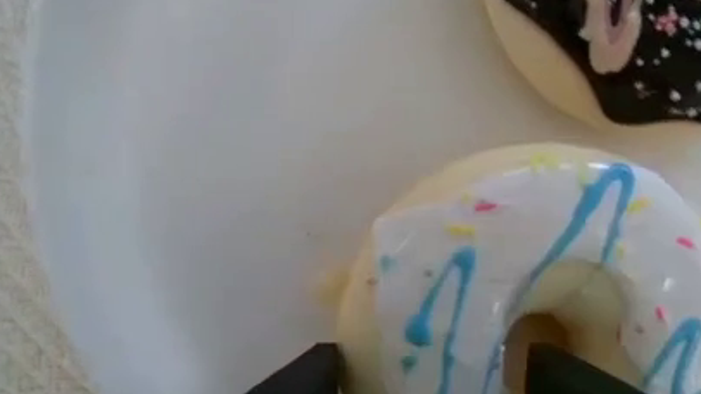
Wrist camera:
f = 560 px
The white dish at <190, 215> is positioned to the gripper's left.
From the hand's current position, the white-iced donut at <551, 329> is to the right.
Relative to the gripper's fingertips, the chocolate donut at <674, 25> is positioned 1.8 inches right, 2.5 inches up and 0.6 inches forward.
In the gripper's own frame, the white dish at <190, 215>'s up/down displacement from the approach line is 1.1 inches up.
